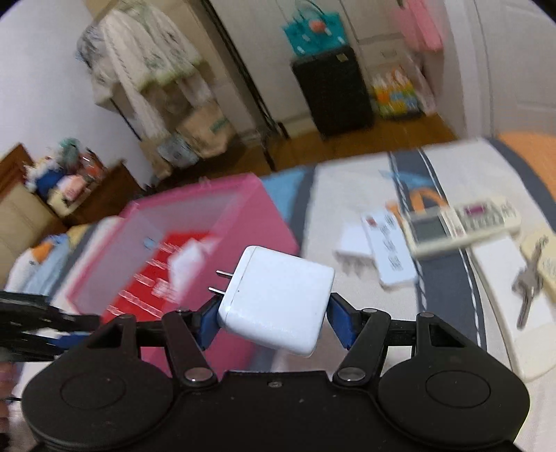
1. please estimate depth for pixel 334,53
Report lengths in m. Answer in a sentence.
The estimated depth of pixel 334,53 from the camera is 1.07 m.
2. Assess if pixel 292,58 is at a larger distance from the camera than pixel 238,240. (yes/no)
yes
3. checking depth order, pixel 243,67 or pixel 157,78 nearer the camera? Answer in a sentence.
For pixel 243,67 versus pixel 157,78, closer to the camera is pixel 157,78.
4. Where along the depth axis is pixel 315,82, counting from the camera (m)? Answer in a sentence.
The scene depth at pixel 315,82 is 1.21 m.
5. How far do you reckon pixel 315,82 is from pixel 133,182 (m)? Answer in a sentence.
Between pixel 315,82 and pixel 133,182, the distance is 1.14 m.
6. Estimate how far from the lens pixel 133,182 is. Report lengths in m. Answer in a sentence.
Pixel 133,182 appears at a camera distance of 1.26 m.
